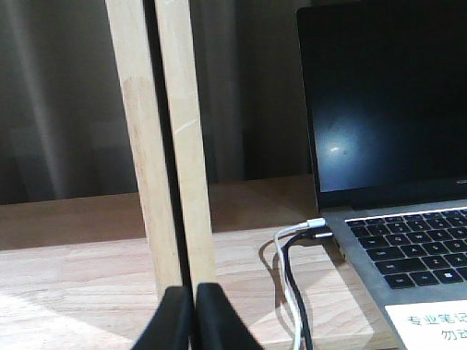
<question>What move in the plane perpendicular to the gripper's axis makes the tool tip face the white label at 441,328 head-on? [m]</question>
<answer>I'd say 0.172 meters to the right and 0.122 meters down.</answer>
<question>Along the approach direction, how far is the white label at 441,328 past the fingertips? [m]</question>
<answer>About 0.156 meters.</answer>
